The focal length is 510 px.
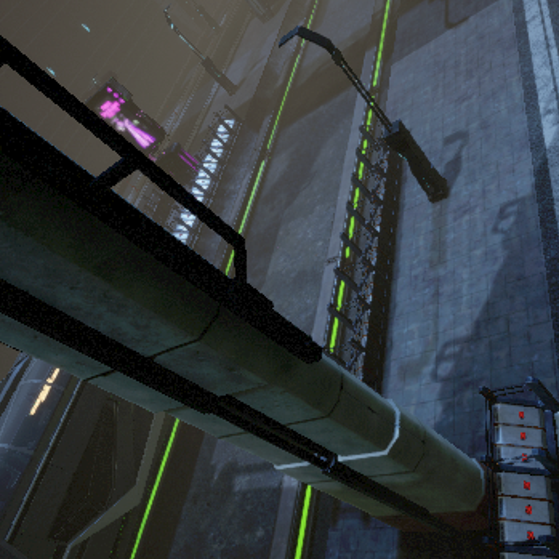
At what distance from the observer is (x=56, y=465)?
45.7 ft

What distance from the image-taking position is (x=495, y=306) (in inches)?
413

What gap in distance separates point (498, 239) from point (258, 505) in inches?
366

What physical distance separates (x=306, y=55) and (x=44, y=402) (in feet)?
84.2

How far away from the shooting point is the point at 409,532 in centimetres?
902

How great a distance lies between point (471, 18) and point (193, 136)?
20066 millimetres

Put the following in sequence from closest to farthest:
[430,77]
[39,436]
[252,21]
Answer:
[39,436] → [430,77] → [252,21]

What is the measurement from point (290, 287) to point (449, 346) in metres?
8.59

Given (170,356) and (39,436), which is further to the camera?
(39,436)

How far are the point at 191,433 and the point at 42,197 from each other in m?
15.2

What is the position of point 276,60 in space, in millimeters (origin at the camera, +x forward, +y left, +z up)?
(33347, -120, 13632)

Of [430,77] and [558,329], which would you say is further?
[430,77]

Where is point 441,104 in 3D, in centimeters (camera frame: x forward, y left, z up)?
(1656, -542, 572)

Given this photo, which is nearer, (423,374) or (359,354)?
(423,374)

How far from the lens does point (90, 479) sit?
47.4ft

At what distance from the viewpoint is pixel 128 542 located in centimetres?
1496

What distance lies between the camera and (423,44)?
19892 millimetres

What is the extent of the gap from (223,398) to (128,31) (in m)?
47.4

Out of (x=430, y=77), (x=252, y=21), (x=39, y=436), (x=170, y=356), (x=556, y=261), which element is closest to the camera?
(x=170, y=356)

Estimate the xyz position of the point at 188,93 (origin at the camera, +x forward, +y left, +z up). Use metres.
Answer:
(42.17, 6.59, 14.21)

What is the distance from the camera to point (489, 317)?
10.5 meters

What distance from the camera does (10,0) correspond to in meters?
39.1

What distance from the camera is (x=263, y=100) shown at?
101 feet
